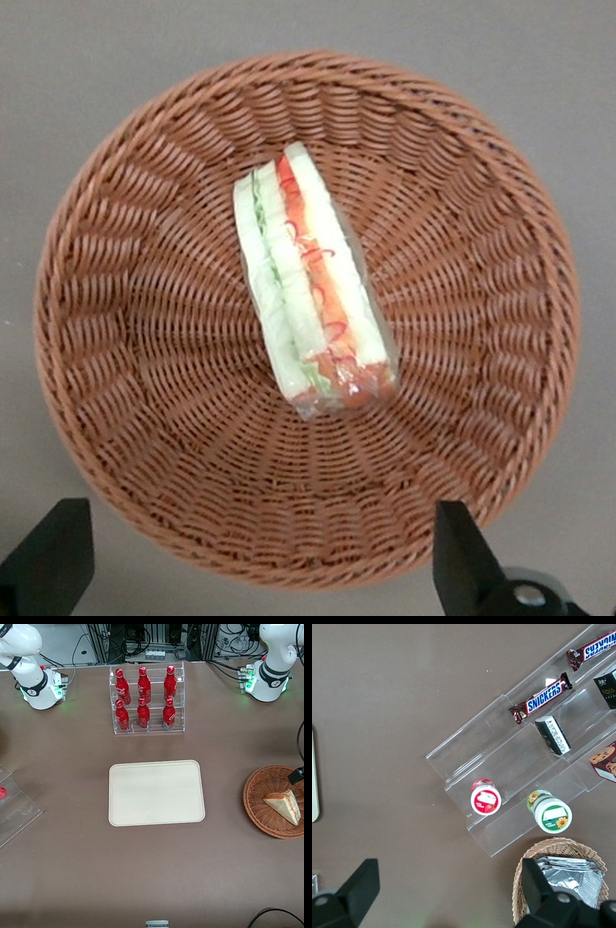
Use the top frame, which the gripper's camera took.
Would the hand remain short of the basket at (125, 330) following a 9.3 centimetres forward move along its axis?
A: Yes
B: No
A
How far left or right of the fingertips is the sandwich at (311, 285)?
Right: 1.3 centimetres.
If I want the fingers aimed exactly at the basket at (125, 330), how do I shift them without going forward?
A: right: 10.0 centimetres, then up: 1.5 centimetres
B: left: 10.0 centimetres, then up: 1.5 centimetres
B
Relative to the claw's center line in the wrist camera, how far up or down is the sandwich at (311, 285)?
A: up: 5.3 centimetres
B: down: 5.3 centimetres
A
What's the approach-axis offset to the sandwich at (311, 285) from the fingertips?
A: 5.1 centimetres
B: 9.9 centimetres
B
